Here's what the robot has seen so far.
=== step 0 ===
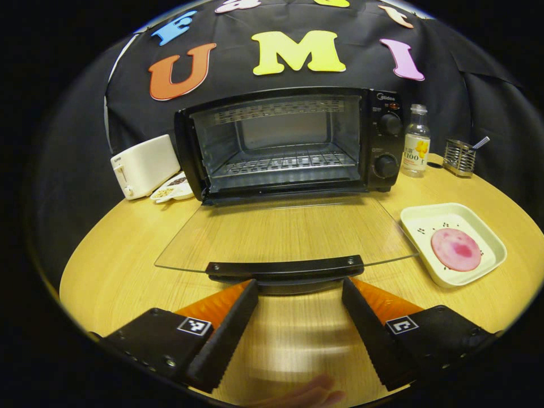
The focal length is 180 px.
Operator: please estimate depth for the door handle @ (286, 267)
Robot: 14.3 cm.
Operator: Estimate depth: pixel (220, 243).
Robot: 22.6 cm.
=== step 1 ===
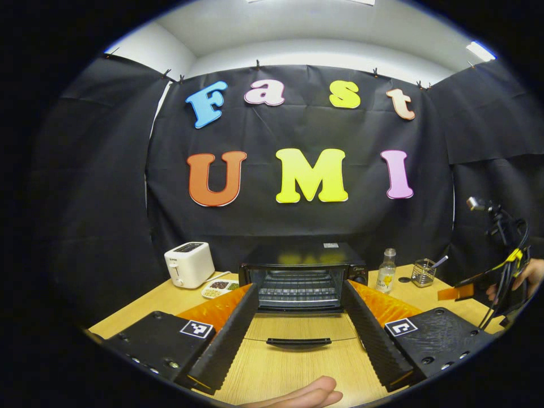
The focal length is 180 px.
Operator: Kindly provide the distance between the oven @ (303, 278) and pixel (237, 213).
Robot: 44.1 cm.
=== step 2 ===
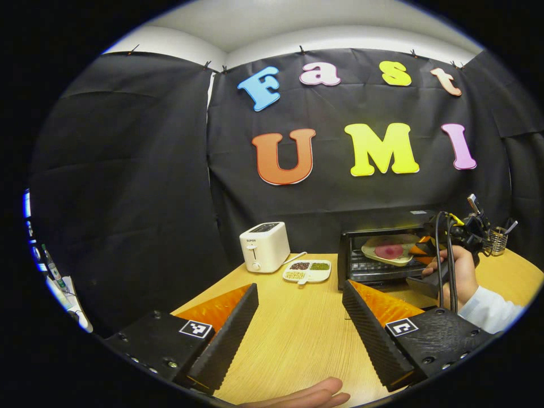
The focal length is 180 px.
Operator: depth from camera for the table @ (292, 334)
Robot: 27.9 cm.
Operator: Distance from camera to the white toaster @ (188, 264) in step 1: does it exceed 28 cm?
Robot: Yes.
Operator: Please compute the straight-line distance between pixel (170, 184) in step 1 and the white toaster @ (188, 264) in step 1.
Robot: 48.9 cm.
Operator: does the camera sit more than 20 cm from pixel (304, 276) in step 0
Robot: No.
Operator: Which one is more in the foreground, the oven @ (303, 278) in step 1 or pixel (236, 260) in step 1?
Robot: The oven @ (303, 278) in step 1.
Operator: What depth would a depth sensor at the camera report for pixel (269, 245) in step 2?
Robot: 56.6 cm.
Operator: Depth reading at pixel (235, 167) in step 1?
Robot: 83.3 cm.
